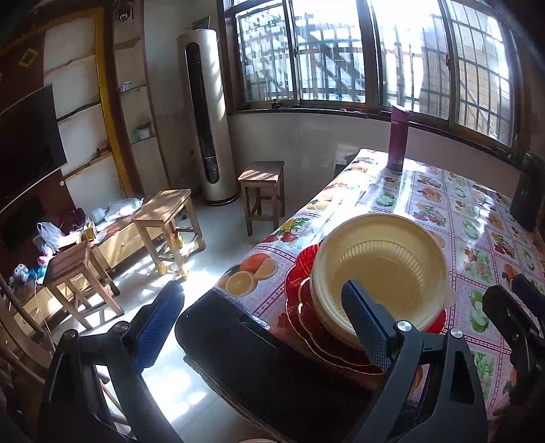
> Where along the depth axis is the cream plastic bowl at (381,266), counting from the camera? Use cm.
Roughly 21.8 centimeters.
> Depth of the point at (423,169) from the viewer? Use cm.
Maybe 60.2 centimeters.
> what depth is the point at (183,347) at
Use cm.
Somewhere near 21.1 centimeters.
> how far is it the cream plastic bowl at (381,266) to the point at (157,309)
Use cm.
23.3 centimeters or so.
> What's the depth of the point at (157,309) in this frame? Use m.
That's 0.081 meters.
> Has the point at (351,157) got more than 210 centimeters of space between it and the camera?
no
